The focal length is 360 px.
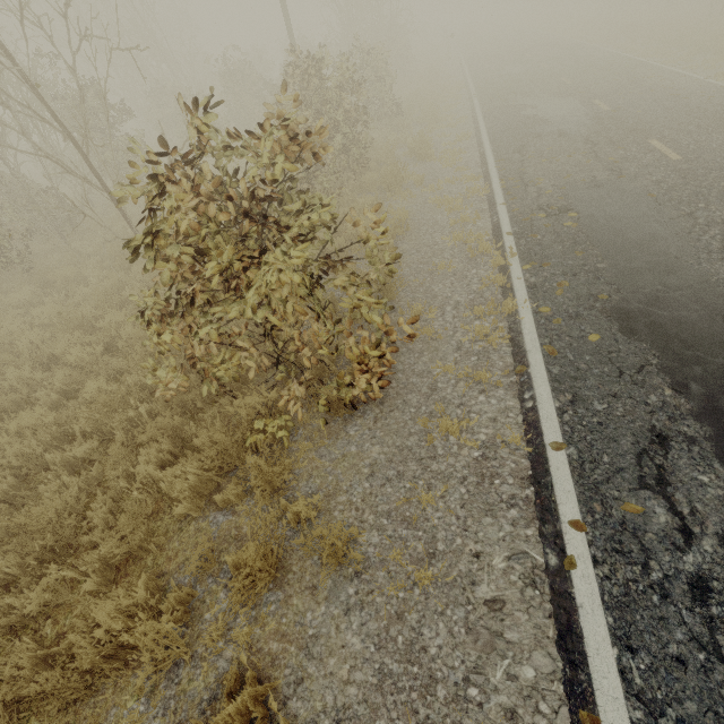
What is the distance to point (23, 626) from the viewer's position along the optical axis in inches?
144

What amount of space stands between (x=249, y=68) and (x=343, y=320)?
20.9 metres

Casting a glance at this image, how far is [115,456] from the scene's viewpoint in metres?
4.53

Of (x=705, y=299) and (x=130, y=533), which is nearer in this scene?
(x=130, y=533)

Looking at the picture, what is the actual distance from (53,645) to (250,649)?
2121mm

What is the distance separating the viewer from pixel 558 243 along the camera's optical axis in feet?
20.7

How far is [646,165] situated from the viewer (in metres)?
7.79

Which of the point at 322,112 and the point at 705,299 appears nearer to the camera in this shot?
the point at 705,299

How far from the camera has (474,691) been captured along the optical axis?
2.59 metres

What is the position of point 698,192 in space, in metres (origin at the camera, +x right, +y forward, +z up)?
(6.10, 6.56, 3.06)

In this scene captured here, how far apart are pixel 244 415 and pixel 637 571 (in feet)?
13.0

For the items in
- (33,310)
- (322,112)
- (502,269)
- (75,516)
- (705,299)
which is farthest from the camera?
(322,112)

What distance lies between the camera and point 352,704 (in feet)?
8.75

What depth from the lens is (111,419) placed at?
503 cm

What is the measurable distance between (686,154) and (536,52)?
68.9 feet

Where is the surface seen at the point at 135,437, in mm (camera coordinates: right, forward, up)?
(-3282, 5238, -1089)

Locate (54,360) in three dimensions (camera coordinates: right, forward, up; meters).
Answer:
(-5.99, 7.06, 0.03)

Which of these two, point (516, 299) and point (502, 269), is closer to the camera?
point (516, 299)

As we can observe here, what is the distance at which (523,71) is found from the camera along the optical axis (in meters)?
18.5

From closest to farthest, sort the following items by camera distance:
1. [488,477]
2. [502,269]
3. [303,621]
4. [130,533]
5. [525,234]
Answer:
[303,621] → [488,477] → [130,533] → [502,269] → [525,234]

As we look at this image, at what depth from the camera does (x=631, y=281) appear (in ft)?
17.0
